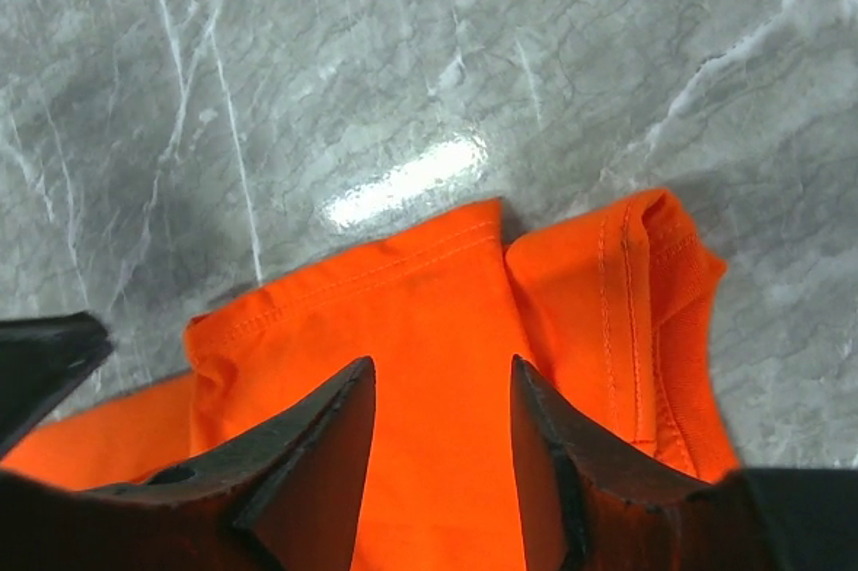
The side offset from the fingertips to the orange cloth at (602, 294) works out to 0.05 m to the right.
